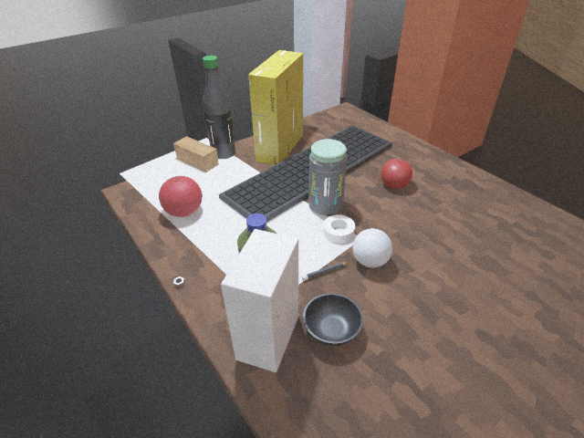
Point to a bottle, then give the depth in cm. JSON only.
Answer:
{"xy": [217, 111], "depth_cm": 89.6}

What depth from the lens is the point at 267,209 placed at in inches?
31.54

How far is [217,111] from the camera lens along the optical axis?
896 mm

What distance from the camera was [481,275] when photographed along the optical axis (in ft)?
2.253

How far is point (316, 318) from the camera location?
0.617m

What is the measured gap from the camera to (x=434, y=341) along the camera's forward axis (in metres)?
0.591

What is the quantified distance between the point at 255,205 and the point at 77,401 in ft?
3.353

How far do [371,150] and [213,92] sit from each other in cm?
38.8

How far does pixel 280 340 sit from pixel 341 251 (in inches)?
9.58

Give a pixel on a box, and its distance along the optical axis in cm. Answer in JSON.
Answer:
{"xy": [276, 106], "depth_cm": 85.5}

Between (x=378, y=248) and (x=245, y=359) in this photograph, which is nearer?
(x=245, y=359)

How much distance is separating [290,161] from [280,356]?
49.6 cm

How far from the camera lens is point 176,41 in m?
2.272

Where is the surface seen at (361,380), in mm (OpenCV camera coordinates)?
(95, 220, 547)

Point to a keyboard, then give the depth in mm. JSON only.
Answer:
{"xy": [293, 176], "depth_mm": 887}

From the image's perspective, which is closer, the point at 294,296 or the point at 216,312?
the point at 294,296

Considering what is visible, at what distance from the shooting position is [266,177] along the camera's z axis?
34.86 inches

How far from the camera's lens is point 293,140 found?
100.2 cm

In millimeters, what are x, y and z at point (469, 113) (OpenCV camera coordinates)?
(973, -578, 2209)

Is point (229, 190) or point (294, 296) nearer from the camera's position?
point (294, 296)
